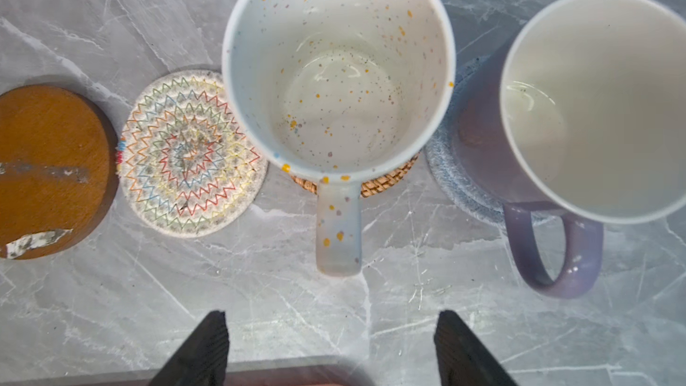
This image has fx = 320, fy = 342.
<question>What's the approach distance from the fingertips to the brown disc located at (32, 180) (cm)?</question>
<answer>About 11.9 cm</answer>
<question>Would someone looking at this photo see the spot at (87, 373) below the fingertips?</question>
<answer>Yep</answer>
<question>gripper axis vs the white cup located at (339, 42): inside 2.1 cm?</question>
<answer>Nope</answer>
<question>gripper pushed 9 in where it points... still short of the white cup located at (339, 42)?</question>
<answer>Nope</answer>
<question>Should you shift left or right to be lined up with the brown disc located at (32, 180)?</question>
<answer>Left</answer>
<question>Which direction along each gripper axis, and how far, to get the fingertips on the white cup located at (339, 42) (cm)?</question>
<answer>Right by 0.4 cm, up by 5.2 cm, forward by 14.7 cm</answer>
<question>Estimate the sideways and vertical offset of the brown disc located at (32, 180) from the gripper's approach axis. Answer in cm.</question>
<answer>Left by 20.0 cm, down by 2.6 cm</answer>
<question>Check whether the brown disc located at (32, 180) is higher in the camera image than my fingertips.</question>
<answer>Yep</answer>
